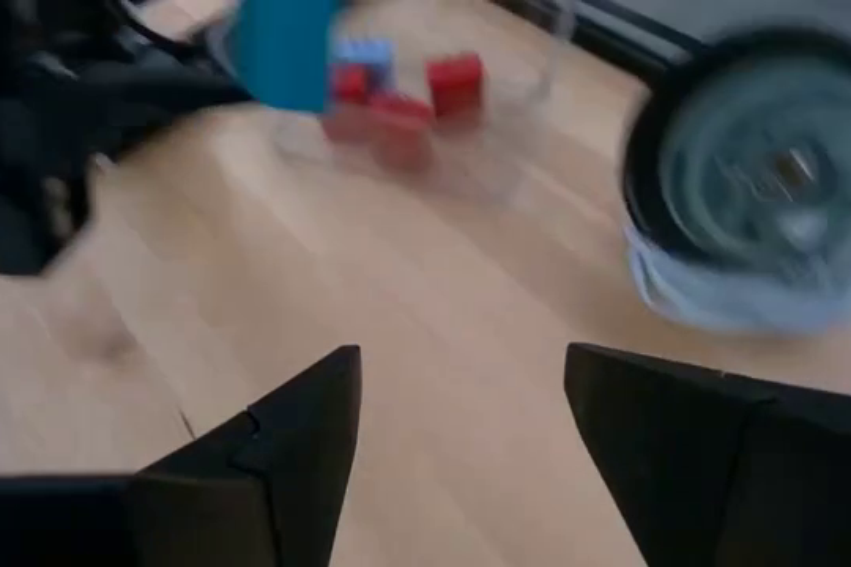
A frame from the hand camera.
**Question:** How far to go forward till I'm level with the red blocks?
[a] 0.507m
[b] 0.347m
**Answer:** [b]

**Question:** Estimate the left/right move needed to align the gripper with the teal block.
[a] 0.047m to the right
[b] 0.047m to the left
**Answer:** [b]

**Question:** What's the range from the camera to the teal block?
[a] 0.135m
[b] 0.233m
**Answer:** [a]

